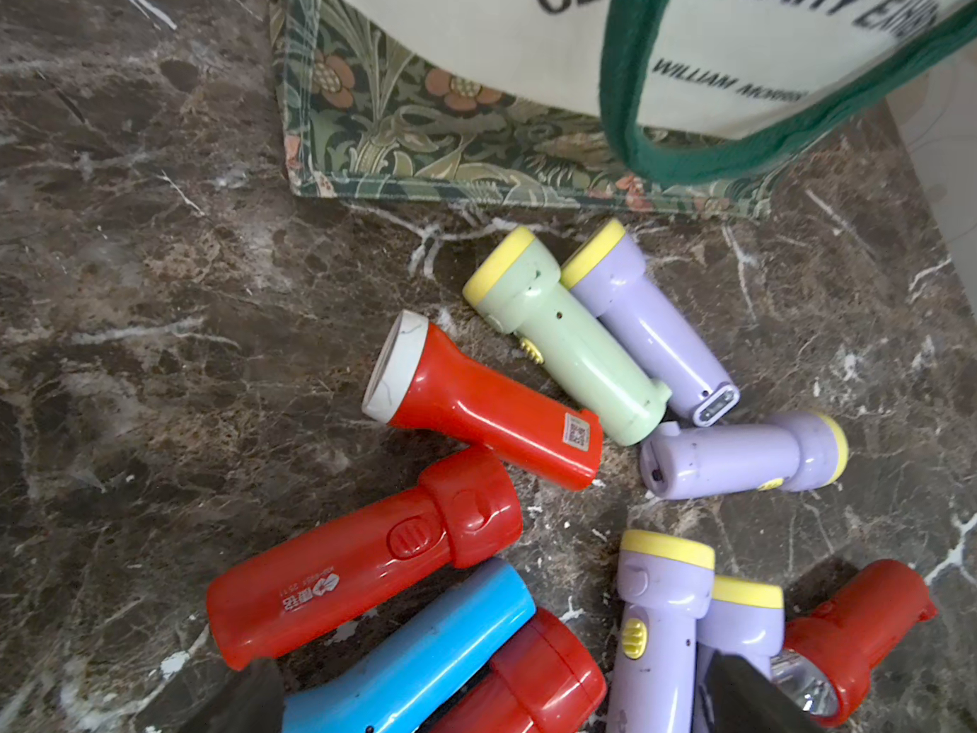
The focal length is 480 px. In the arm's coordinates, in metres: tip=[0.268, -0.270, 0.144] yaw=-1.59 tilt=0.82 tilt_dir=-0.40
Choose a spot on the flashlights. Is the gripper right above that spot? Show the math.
Flashlights: at (363, 572)
Where the gripper would land: (383, 616)
Error right in the picture ≈ -0.015 m
Error up in the picture ≈ 0.019 m
Picture right, in the arm's axes = (cos(yaw), sin(yaw)) = (cos(-1.59), sin(-1.59)) = (-0.019, -1.000)
Picture up, in the arm's axes = (-sin(yaw), cos(yaw)) = (1.000, -0.019)
Move = error right × picture right + error up × picture up = -0.015 × (-0.019, -1.000) + 0.019 × (1.000, -0.019) = (0.019, 0.015) m
Goal = tip + move = (0.268, -0.270) + (0.019, 0.015) = (0.287, -0.255) m
Distance to move = √(0.019² + 0.015²) = 0.024 m
Lined up (within 0.02 m)? 0.024 ≥ 0.02, so no
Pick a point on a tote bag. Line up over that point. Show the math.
Tote bag: at (482, 49)
Where the gripper would land: (383, 616)
Error right in the picture ≈ 0.005 m
Error up in the picture ≈ 0.186 m
Picture right, in the arm's axes = (cos(yaw), sin(yaw)) = (cos(-1.59), sin(-1.59)) = (-0.019, -1.000)
Picture up, in the arm's axes = (-sin(yaw), cos(yaw)) = (1.000, -0.019)
Move = error right × picture right + error up × picture up = 0.005 × (-0.019, -1.000) + 0.186 × (1.000, -0.019) = (0.186, -0.009) m
Goal = tip + move = (0.268, -0.270) + (0.186, -0.009) = (0.454, -0.279) m
Distance to move = √(0.186² + (-0.009)²) = 0.186 m
Lined up before moving (within 0.02 m)? 0.186 ≥ 0.02, so no
